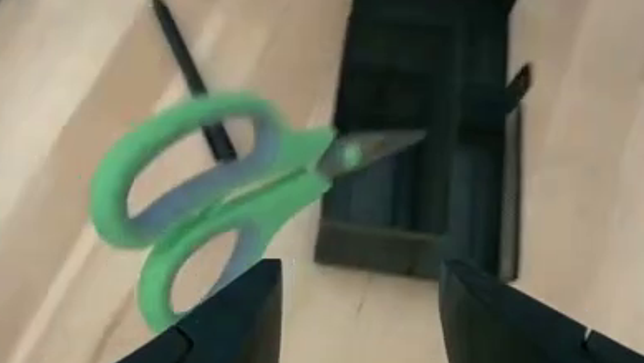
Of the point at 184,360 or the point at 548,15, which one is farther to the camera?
the point at 548,15

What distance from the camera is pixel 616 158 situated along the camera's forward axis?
1.099 feet

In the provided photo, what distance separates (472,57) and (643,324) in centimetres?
18.4

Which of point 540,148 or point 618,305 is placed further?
point 540,148

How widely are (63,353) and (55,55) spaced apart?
189 mm

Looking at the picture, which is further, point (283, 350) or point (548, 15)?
point (548, 15)

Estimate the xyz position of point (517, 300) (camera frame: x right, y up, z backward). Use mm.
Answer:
(31, -19, -86)

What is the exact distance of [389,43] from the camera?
0.348 m

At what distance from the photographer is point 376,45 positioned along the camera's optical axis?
1.138 ft

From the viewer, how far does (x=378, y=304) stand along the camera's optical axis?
11.74 inches

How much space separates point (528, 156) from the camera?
33.3cm

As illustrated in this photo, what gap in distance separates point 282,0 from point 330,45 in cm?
4.8

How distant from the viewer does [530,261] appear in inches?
12.22

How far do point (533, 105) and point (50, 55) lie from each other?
0.313m

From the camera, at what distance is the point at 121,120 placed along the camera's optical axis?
33.0cm

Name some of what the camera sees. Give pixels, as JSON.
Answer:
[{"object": "scissors", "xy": [202, 203]}]

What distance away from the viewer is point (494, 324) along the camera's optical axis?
0.081 metres

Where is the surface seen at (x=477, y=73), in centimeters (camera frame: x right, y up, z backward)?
(9.8, 6.8, -34.5)
